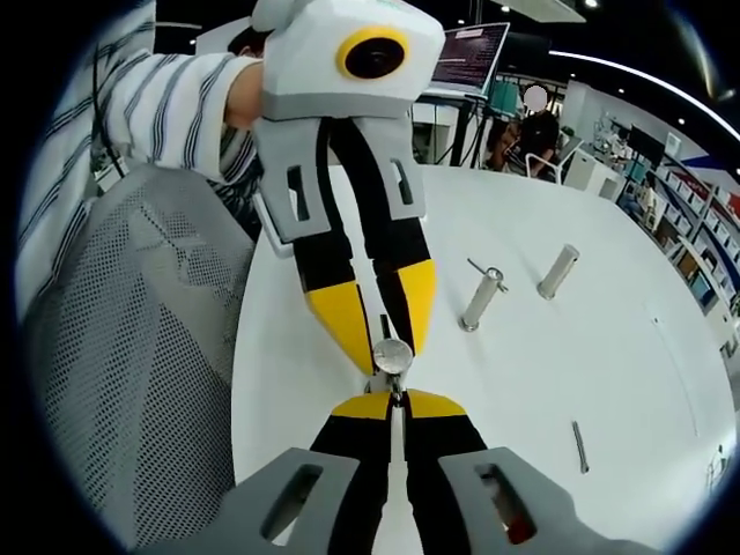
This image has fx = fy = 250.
Give me the range from the camera to the spot at pixel (491, 444). Report lengths in cm. 13.4
What's the range from the camera to the spot at pixel (378, 334), in cm? 19.5
Range to the spot at pixel (537, 411), in cm? 14.9
i need the depth for the spot at pixel (487, 273)
Report lengths in cm. 16.3
Could you estimate how far the spot at pixel (539, 360) is from the camera, in cm? 18.2
Distance of the spot at pixel (524, 274) from the lens, in cm? 26.1
